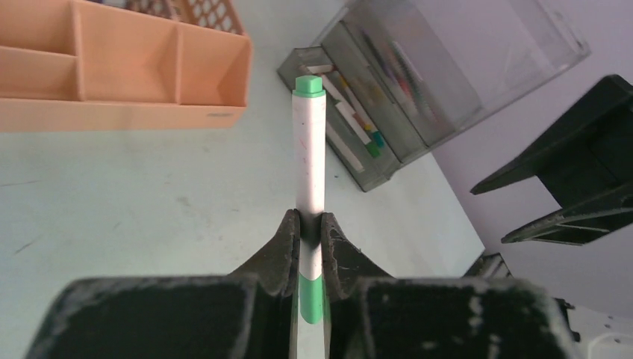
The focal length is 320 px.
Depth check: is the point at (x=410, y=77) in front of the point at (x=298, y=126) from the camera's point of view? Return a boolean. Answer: False
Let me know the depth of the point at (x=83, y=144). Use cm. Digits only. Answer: 28.2
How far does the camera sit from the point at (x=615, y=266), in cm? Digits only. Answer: 61.5
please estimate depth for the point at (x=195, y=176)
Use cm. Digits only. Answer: 33.9
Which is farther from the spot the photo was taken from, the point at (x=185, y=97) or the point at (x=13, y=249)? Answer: point at (x=185, y=97)
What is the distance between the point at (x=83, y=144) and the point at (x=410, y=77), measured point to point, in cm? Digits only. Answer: 41.0
